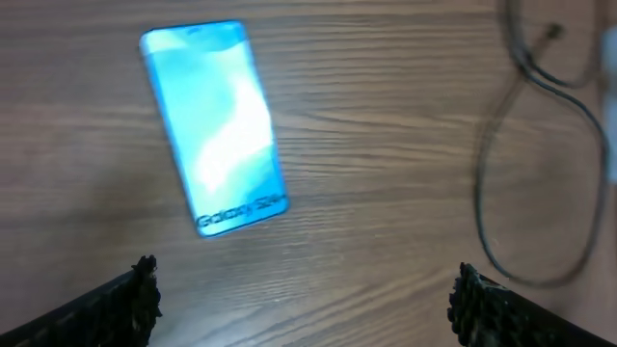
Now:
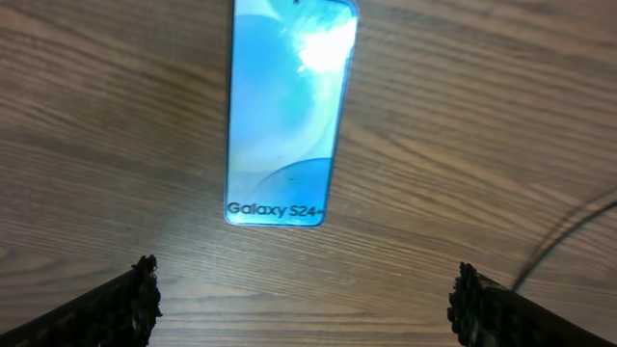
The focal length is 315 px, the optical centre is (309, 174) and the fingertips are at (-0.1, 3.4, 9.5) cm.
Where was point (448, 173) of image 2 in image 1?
[373, 129]
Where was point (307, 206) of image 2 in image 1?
[268, 196]
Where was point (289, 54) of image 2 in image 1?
[204, 69]
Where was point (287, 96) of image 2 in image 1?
[214, 101]
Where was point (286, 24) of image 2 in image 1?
[194, 48]
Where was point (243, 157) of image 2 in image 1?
[195, 169]
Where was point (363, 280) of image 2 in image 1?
[351, 252]
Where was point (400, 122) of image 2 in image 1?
[314, 100]
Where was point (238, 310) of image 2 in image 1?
[248, 334]
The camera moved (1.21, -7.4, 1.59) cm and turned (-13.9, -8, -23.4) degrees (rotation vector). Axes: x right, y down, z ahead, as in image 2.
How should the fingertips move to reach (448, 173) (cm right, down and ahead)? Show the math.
Match in image 1: (373, 129)
Lens distortion: small
Without the rotation = (373, 129) rotated by (13.9, 8, 23.4) degrees = (455, 88)
Parallax in y = 88 - 173 = -85 px
Pixels from centre = 88 - 174 = -86 px
Depth = (focal length * move down - pixels from centre * move ahead) / parallax = (315 * (-7.4) - (-86) * 1.59) / (-85) = (-2331 - (-136.74)) / (-85) = -2194.26 / (-85) = 25.8 cm
Right of the camera = (x - centre x) * depth / focal length = (448 - 309) * 25.8 / 315 = 11.4 cm
Down from the camera = (y - centre y) * depth / focal length = (173 - 174) * 25.8 / 315 = -0.1 cm
From the fingertips = (right, down, depth) - fingertips = (11.4, -0.1, 25.8) - (-0.1, 3.4, 9.5) = (11.5, -3.5, 16.3) cm
Between the fingers? no
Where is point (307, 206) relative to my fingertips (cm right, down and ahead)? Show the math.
Match in image 1: (268, 196)
Lens distortion: small
Without the rotation = (268, 196) rotated by (13.9, 8, 23.4) degrees = (321, 112)
Parallax in y = 112 - 206 = -94 px
Pixels from centre = 112 - 174 = -62 px
Depth = (focal length * move down - pixels from centre * move ahead) / parallax = (315 * (-7.4) - (-62) * 1.59) / (-94) = (-2331 - (-98.58)) / (-94) = -2232.42 / (-94) = 23.7 cm
Right of the camera = (x - centre x) * depth / focal length = (307 - 309) * 23.7 / 315 = -0.2 cm
Down from the camera = (y - centre y) * depth / focal length = (206 - 174) * 23.7 / 315 = 2.4 cm
From the fingertips = (right, down, depth) - fingertips = (-0.2, 2.4, 23.7) - (-0.1, 3.4, 9.5) = (-0.1, -1.0, 14.2) cm
Between the fingers? no
